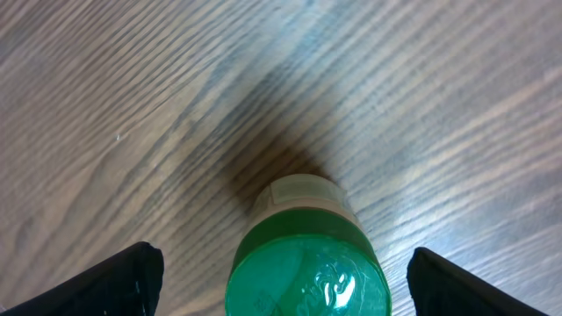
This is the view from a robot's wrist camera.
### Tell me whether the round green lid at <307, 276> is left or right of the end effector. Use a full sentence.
To center on the round green lid at <307, 276>, the arm must translate right.

